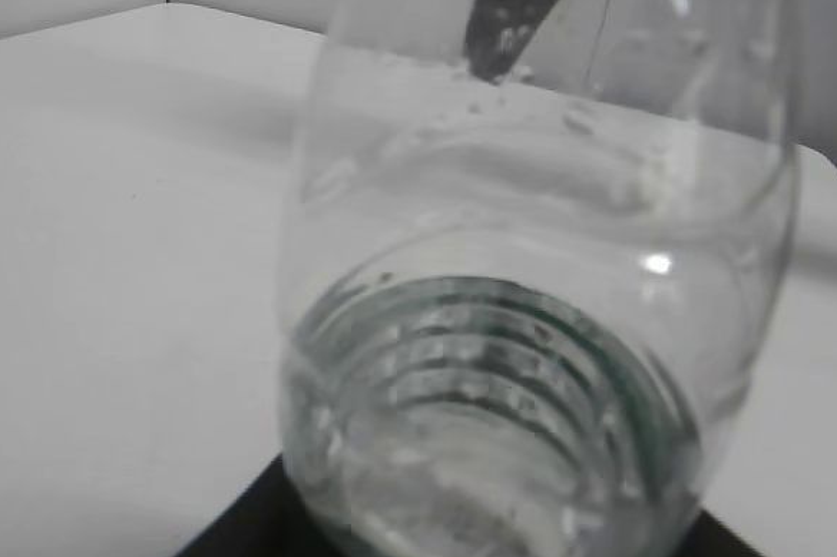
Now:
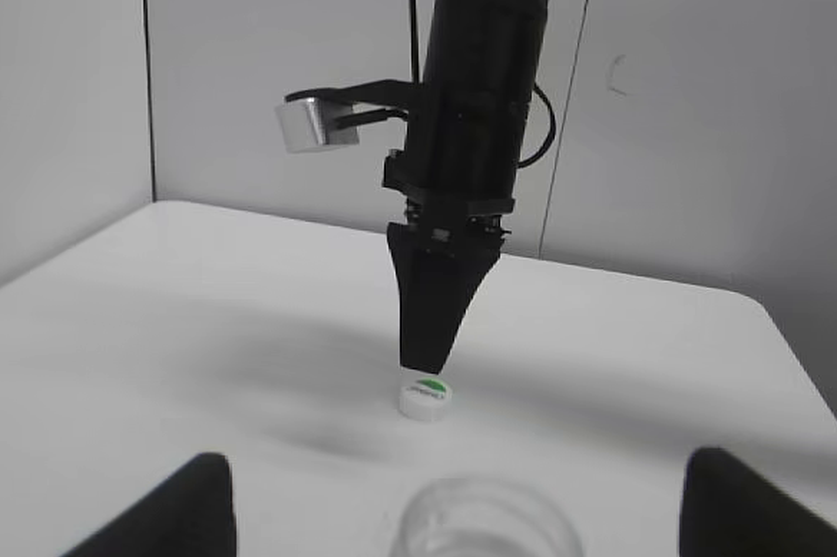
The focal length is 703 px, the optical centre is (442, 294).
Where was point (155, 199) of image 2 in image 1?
[168, 0]
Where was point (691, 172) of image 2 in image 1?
[765, 5]
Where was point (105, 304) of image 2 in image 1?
[107, 70]
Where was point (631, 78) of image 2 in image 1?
out of view
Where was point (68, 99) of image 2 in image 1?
out of view
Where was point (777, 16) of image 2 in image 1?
out of view
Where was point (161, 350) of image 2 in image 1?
[167, 113]
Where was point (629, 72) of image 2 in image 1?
out of view
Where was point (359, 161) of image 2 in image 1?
out of view
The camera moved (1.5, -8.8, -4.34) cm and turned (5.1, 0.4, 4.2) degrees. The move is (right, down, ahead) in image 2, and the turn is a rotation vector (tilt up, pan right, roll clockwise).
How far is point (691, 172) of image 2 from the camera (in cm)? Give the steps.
Match in image 1: (765, 5)
Lens distortion: small
With the camera's turn undone = (765, 5) rotated by (-5.1, -0.4, -4.2) degrees = (730, 55)
Parallax in y = 55 − 172 = -117 px
Pixels from centre = 55 − 294 = -239 px
Depth = (focal length × move down − pixels from centre × move ahead) ÷ parallax = (703 × (-8.8) − (-239) × (-4.34)) ÷ (-117) = (-6186.4 − 1037.26) ÷ (-117) = -7223.66 ÷ (-117) = 61.7 cm
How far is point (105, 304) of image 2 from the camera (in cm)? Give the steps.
Match in image 1: (107, 70)
Lens distortion: small
With the camera's turn undone = (107, 70) rotated by (-5.1, -0.4, -4.2) degrees = (96, 161)
Parallax in y = 161 − 304 = -143 px
Pixels from centre = 161 − 294 = -133 px
Depth = (focal length × move down − pixels from centre × move ahead) ÷ parallax = (703 × (-8.8) − (-133) × (-4.34)) ÷ (-143) = (-6186.4 − 577.22) ÷ (-143) = -6763.62 ÷ (-143) = 47.3 cm
